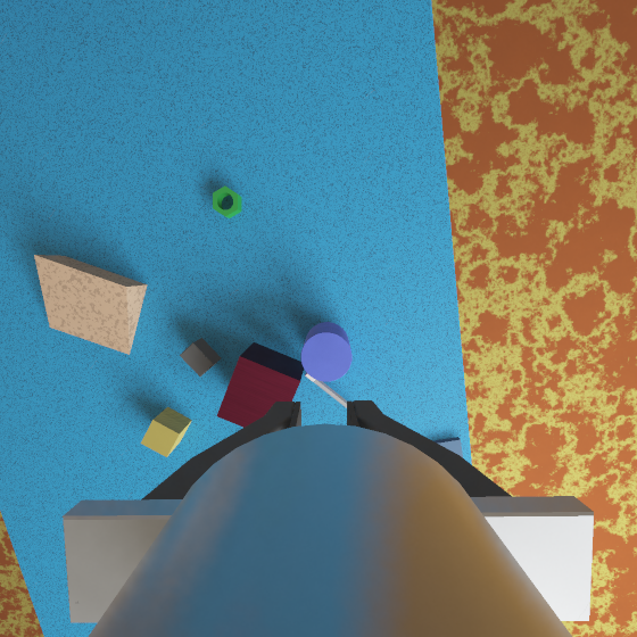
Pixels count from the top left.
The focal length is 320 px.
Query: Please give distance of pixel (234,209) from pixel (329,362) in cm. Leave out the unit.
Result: 17.9
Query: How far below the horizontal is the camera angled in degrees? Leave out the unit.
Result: 80
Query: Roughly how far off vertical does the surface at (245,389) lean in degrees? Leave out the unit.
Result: 90
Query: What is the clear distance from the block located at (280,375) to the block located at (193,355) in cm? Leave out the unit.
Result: 2.7
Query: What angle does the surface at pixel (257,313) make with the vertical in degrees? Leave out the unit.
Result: 90
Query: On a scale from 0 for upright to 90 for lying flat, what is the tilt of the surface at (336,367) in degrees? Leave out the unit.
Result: 90
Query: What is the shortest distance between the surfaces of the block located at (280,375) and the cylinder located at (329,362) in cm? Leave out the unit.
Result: 0.9
